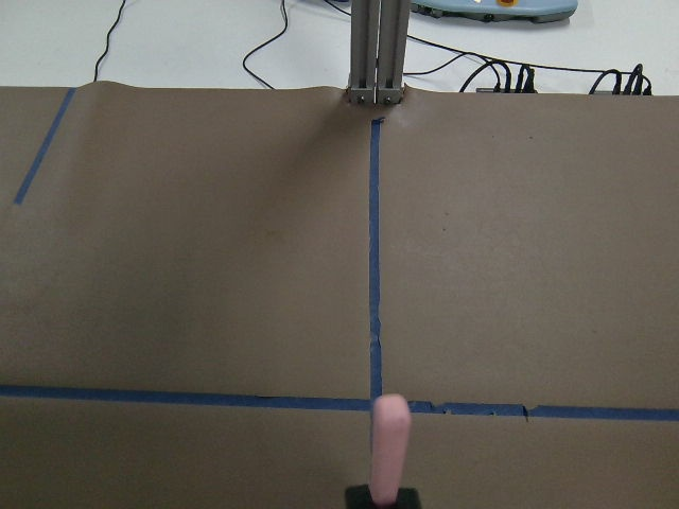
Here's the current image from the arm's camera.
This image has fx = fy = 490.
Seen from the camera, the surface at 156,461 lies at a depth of 40 cm.
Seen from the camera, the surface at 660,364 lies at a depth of 44 cm.
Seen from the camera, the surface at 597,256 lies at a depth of 50 cm.
